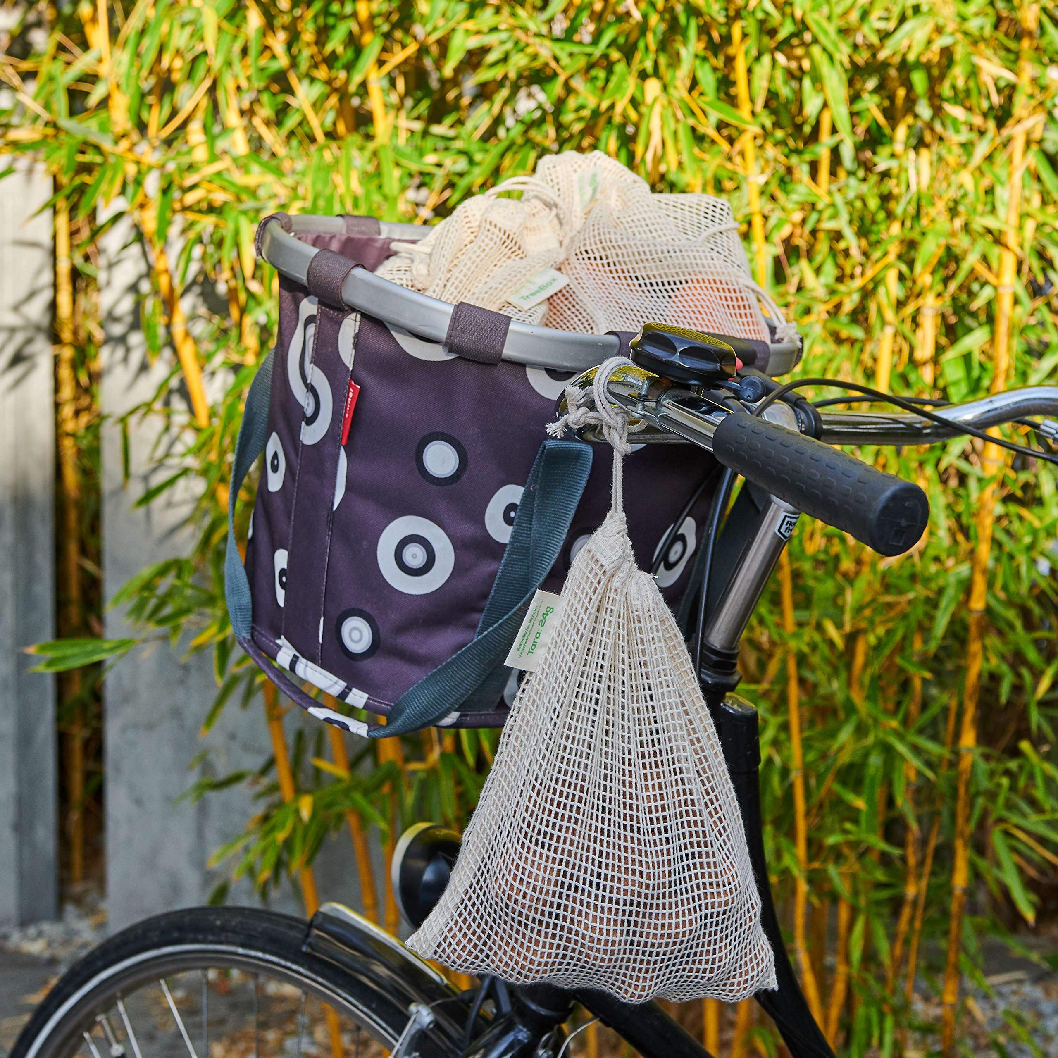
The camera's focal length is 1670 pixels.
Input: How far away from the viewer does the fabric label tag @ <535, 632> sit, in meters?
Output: About 1.012 meters
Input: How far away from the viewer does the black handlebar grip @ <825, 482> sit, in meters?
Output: About 0.836 meters
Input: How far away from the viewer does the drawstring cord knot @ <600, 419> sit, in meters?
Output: About 0.942 meters
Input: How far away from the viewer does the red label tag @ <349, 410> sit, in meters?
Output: About 1.029 meters
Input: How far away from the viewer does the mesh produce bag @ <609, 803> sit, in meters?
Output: About 0.942 meters
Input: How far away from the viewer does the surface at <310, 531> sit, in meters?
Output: About 1.074 meters
